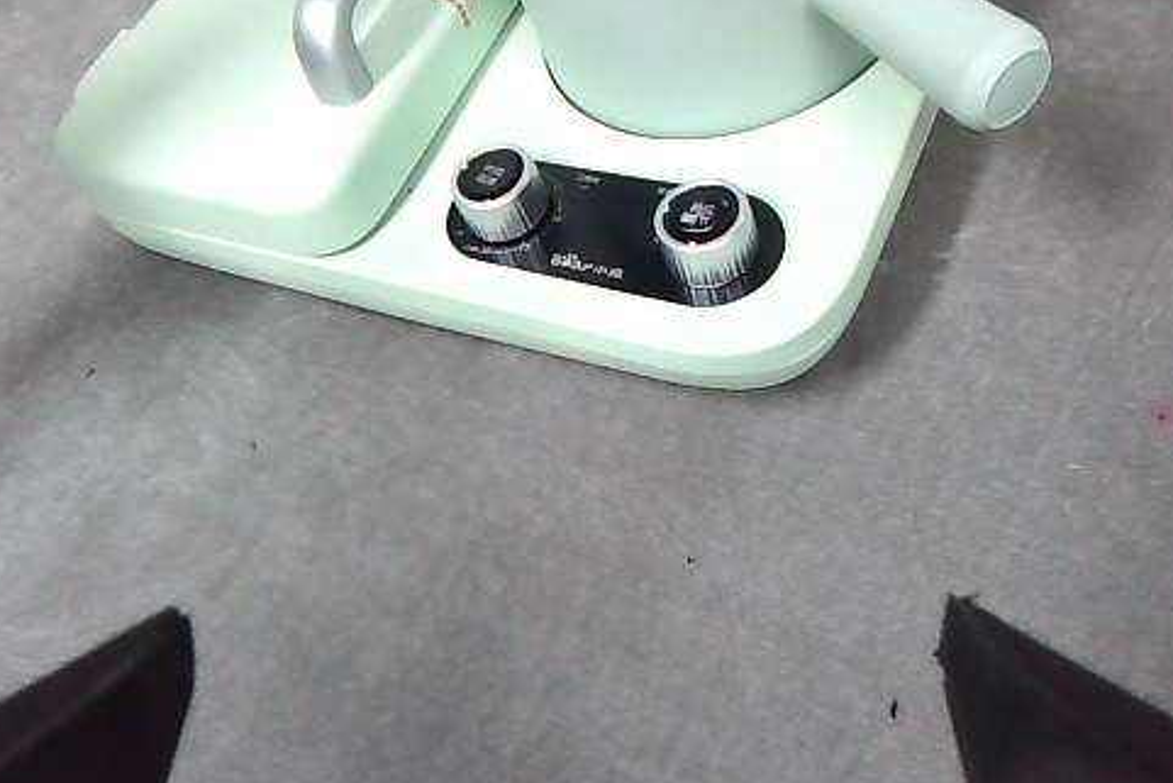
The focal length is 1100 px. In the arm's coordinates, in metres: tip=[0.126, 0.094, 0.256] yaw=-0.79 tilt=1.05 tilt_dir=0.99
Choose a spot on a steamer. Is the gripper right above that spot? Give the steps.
Steamer: pixel (742, 15)
Where the gripper would land: below the image
Gap right in the image: about 0.017 m
Gap up in the image: about 0.270 m
Image right, in the arm's axes = (cos(yaw), sin(yaw)) = (cos(-0.79), sin(-0.79)) = (0.704, -0.710)
Image up, in the arm's axes = (-sin(yaw), cos(yaw)) = (0.710, 0.704)
Move = gap right * image right + gap up * image up = 0.017 * (0.704, -0.710) + 0.270 * (0.710, 0.704) = (0.204, 0.178) m
Target = tip + move = (0.126, 0.094) + (0.204, 0.178) = (0.330, 0.272) m
Length of the move = sqrt(0.204^2 + 0.178^2) = 0.271 m
Lined up (within 0.02 m)? 0.271 >= 0.02, so no
